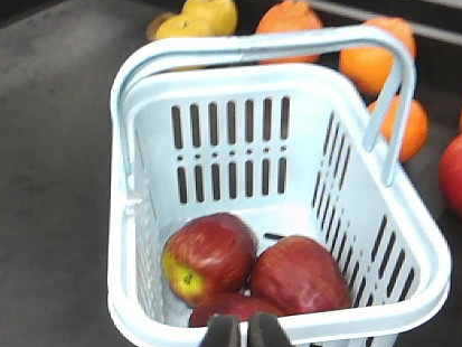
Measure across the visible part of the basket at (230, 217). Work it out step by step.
Actual span ≈ 20.1 cm
Edges: (110, 217), (431, 217)
Apparent span = 431 − 110 = 321 px
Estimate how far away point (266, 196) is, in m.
0.56
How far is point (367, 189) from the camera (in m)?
0.41
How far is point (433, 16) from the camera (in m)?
0.81
